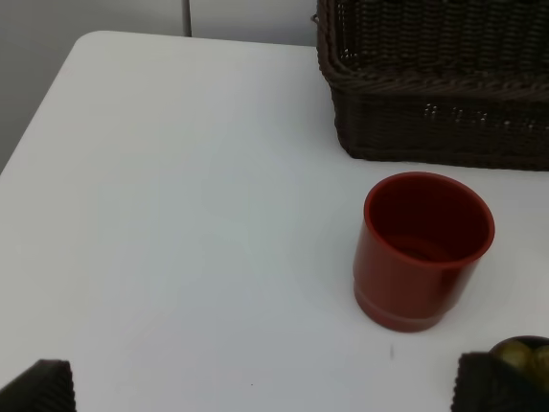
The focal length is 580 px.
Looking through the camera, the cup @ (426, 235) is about 0.427m away.
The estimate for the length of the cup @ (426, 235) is 0.109m.
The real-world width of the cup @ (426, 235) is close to 0.073m.
